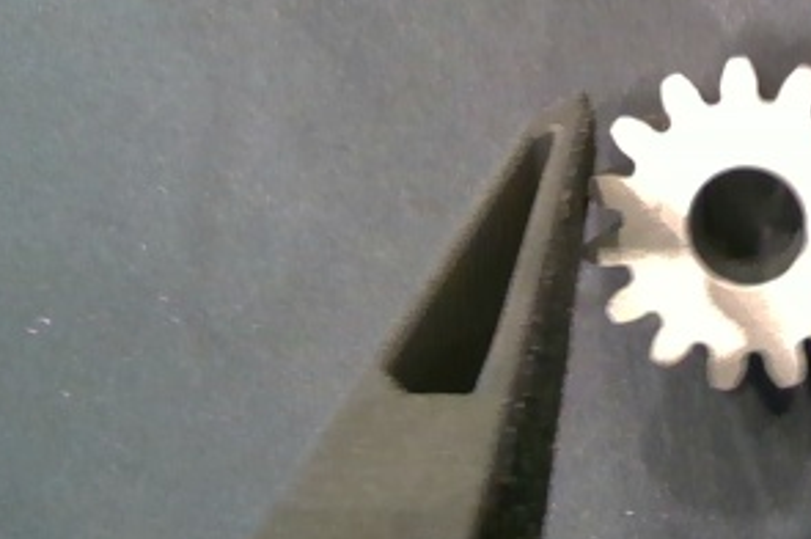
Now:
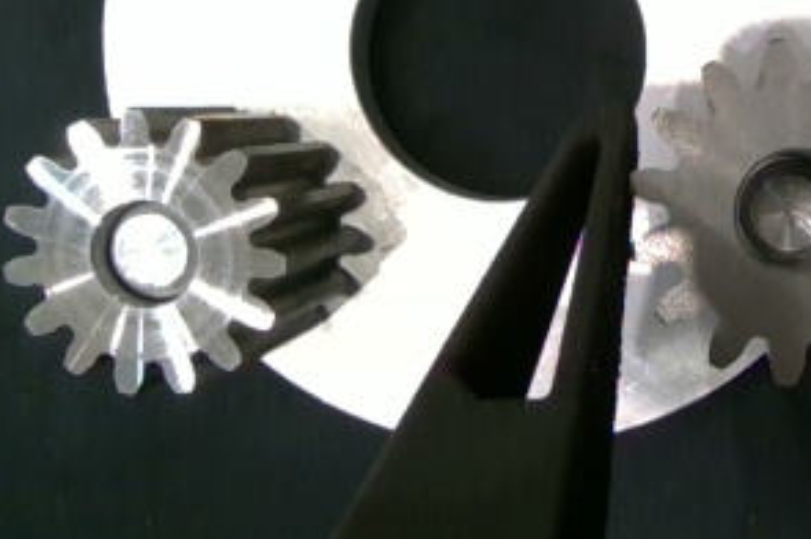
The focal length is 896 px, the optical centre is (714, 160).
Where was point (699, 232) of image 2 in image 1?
moved
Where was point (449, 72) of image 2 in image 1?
out of view
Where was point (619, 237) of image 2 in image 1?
on the gripper
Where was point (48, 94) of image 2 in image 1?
out of view
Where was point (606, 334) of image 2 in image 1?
on the gripper
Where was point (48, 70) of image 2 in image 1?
out of view
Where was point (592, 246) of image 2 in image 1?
on the gripper
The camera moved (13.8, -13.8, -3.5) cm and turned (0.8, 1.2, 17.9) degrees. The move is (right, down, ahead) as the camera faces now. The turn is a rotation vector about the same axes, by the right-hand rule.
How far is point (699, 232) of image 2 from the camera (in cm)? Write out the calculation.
Match in image 1: it moved, so can't triangulate
Estimated depth ≈ 11.2 cm
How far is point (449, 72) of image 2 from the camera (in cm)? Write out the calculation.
Match in image 1: out of view, so can't triangulate
Estimated depth ≈ 15.7 cm
